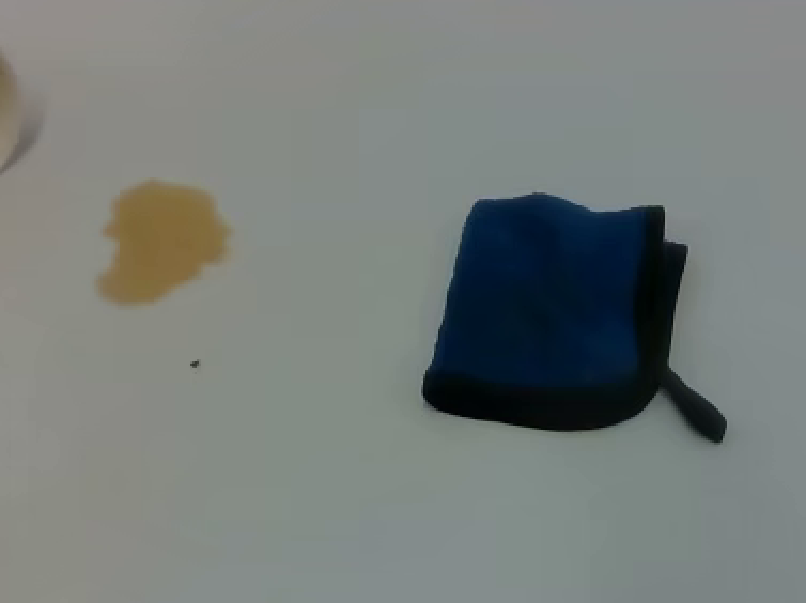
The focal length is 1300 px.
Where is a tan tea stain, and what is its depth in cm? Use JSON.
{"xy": [161, 240], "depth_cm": 63.8}
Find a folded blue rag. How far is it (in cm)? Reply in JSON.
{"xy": [550, 315], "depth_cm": 58.5}
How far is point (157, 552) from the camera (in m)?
0.546
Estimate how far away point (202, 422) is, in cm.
58.0
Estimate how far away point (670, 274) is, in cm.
60.4
